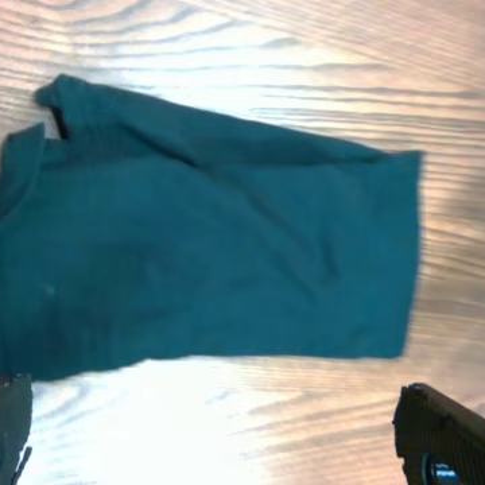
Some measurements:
What is the forward (approach-axis) distance from the jaw tips to the dark garment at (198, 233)?
22.2cm
State the lateral offset of the dark garment with respect to the gripper tips.
1.3cm left
